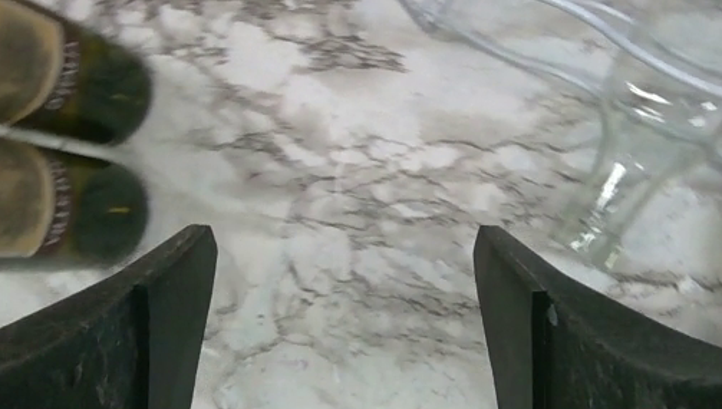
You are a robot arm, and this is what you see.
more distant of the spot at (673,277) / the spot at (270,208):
The spot at (270,208).
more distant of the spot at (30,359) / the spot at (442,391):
The spot at (442,391).
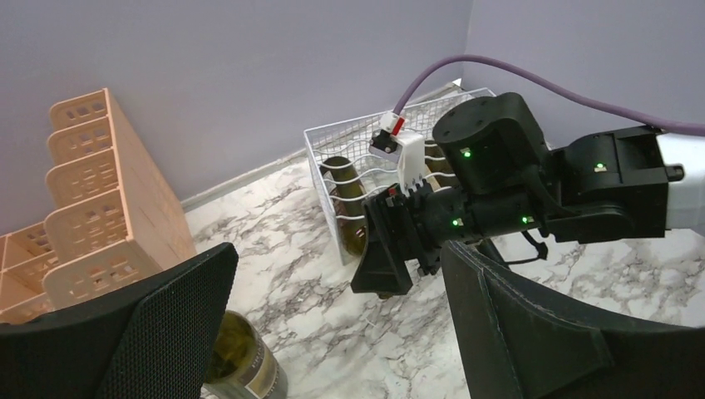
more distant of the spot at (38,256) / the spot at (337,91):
The spot at (337,91).
